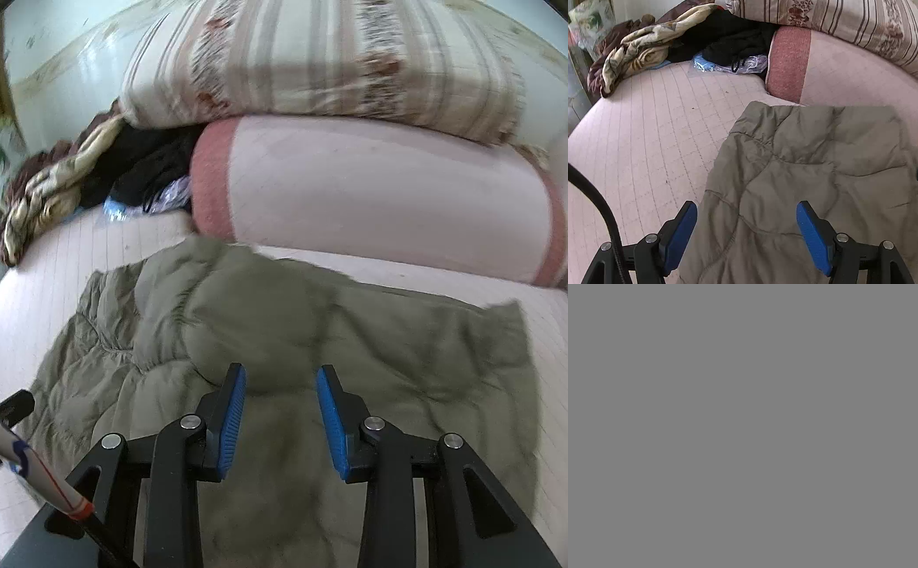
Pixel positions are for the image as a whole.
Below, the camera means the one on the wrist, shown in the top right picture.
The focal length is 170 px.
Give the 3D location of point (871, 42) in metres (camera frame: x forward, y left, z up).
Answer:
(0.321, -0.362, 0.301)

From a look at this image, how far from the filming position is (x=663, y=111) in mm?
367

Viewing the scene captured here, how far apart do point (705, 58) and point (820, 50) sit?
0.330m

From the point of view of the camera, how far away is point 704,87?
1.389 ft

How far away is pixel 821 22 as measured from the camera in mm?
343

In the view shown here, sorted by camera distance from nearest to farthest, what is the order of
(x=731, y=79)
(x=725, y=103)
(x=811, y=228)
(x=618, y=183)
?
(x=811, y=228) < (x=618, y=183) < (x=725, y=103) < (x=731, y=79)

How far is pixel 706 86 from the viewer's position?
428 millimetres

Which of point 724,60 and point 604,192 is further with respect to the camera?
point 724,60

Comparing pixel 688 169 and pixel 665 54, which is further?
pixel 665 54

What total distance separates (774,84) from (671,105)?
0.937ft

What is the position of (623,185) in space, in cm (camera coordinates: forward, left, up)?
(24.4, 21.6, -7.1)

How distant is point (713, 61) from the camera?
1.534ft

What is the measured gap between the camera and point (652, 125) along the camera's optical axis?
33.9 centimetres

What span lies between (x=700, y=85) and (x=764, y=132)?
0.866 ft

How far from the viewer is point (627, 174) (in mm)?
258

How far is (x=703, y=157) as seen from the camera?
0.296 meters

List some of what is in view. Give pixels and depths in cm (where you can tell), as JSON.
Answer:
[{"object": "olive-green quilted jacket", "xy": [804, 194]}, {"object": "pink quilted mattress", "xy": [642, 145], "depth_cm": 30.4}, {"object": "striped floral pillow", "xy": [832, 9]}]

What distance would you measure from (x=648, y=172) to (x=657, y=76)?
343 mm
